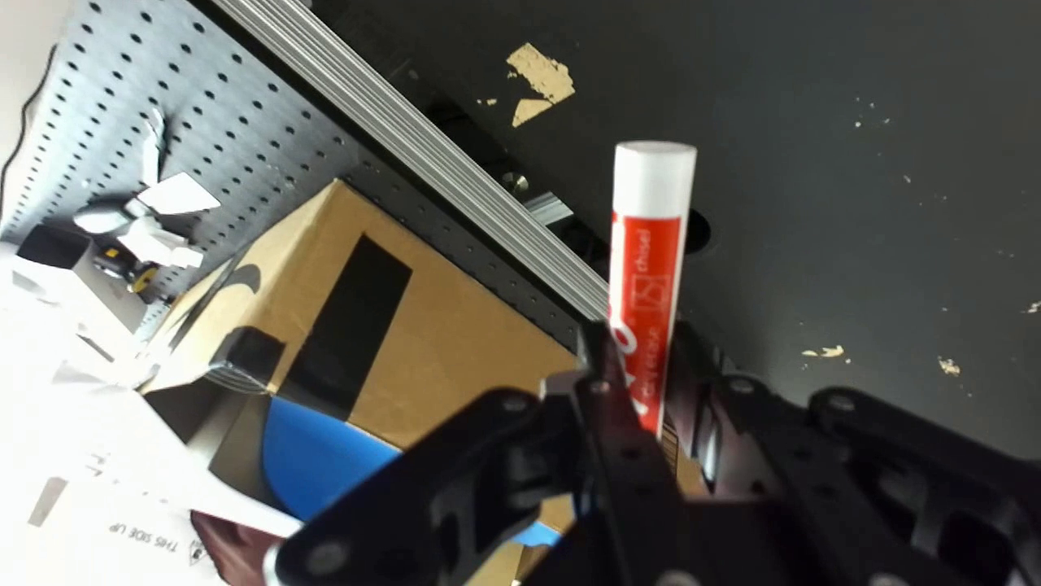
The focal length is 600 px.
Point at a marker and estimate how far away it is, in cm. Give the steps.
Position in the image: (650, 245)
Opposite edges: (609, 283), (678, 291)
Size in pixels = √((678 - 609)² + (291 - 283)²) = 69 px
Physical size ≈ 1.7 cm
Distance from the camera = focal length · physical size / size in pixels = 600 · 1.7 / 69 = 14.8 cm
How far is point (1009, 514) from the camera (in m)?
0.093
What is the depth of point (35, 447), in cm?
78.1
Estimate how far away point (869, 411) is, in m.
0.117
